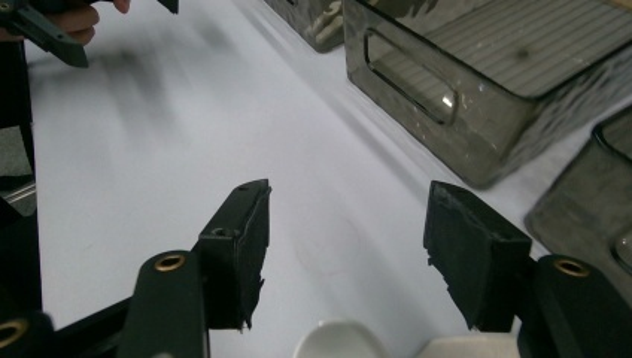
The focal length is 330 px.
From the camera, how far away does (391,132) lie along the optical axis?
239 mm

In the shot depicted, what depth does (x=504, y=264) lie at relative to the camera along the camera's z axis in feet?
0.222

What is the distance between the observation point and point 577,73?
14.5cm

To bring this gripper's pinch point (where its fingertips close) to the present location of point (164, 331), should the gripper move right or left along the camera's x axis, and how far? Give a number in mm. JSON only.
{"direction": "left", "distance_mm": 32}

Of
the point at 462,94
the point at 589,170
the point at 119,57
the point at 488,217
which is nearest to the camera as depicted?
the point at 488,217

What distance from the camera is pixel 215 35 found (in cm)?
35.3

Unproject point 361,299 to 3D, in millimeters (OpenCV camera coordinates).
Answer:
(25, 65, 175)

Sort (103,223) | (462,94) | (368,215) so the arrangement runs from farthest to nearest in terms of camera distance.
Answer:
(103,223) → (368,215) → (462,94)

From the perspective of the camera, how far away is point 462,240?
7.8 cm

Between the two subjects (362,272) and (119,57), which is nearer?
(362,272)

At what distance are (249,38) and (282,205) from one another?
0.211m

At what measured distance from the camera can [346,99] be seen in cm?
26.6

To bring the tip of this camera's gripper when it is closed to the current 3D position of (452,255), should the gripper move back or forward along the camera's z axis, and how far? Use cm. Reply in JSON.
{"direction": "back", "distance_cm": 2.9}

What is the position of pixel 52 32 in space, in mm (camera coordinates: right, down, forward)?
(-172, -96, 211)

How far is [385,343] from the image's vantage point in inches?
6.35

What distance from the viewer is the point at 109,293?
0.199 meters

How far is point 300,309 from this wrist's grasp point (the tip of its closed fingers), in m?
0.093

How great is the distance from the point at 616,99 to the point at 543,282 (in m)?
0.229

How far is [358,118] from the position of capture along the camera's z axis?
0.825ft

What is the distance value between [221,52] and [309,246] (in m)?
0.236

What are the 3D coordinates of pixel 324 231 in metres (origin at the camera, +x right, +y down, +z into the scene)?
(0.005, 0.033, 0.201)

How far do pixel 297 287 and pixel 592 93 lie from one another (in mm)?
194

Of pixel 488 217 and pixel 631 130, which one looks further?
pixel 631 130

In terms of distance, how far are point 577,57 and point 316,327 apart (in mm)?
285

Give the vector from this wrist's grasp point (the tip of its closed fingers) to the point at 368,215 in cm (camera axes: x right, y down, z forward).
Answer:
(2.4, 1.6, 9.0)

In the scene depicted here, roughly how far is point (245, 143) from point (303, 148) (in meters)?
0.047

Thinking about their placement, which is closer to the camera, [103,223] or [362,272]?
[362,272]
